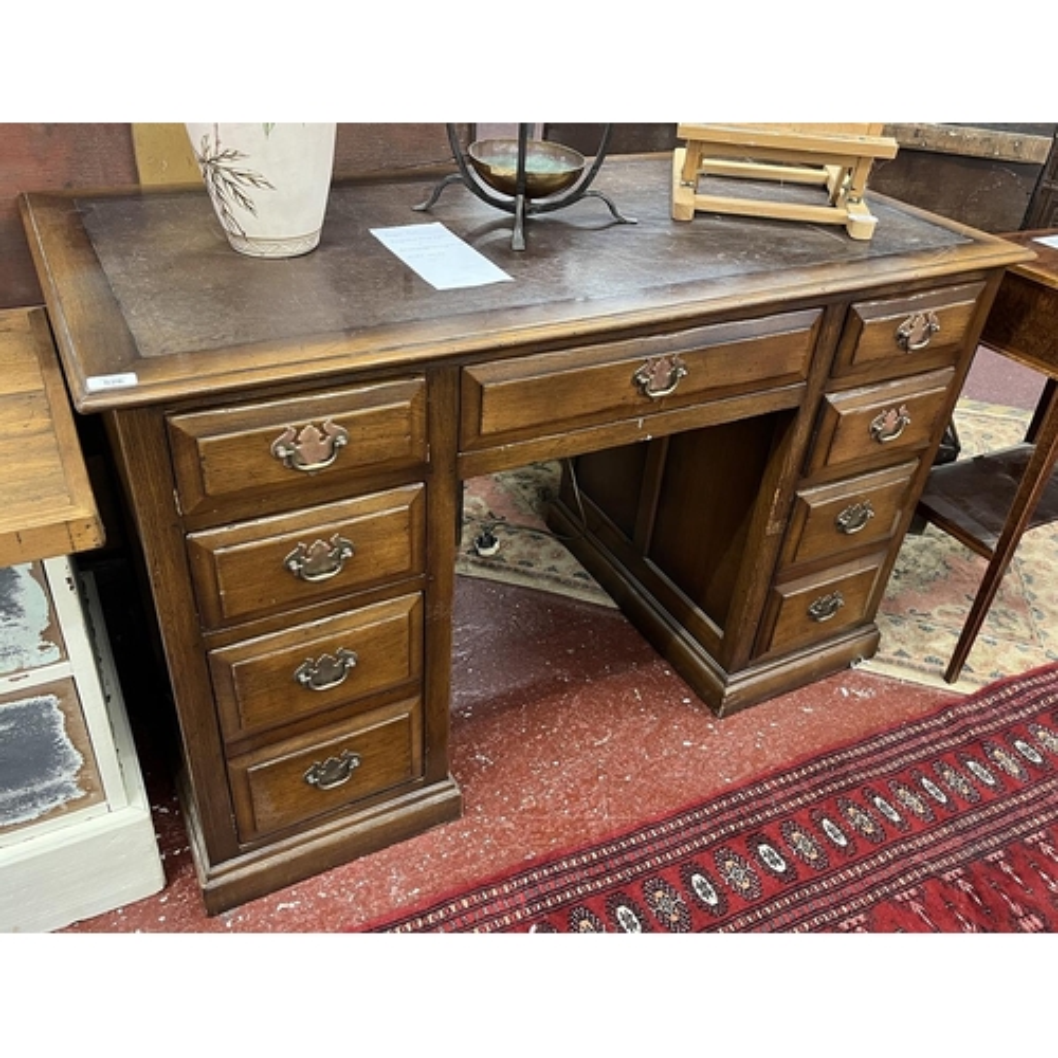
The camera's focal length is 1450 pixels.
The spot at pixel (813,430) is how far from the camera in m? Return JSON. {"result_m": 2.39}
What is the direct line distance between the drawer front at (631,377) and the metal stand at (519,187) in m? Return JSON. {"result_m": 0.36}
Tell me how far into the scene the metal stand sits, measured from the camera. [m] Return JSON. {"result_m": 2.22}
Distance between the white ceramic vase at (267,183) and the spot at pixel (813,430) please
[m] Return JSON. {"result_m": 0.97}
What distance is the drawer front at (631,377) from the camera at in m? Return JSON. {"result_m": 2.11}
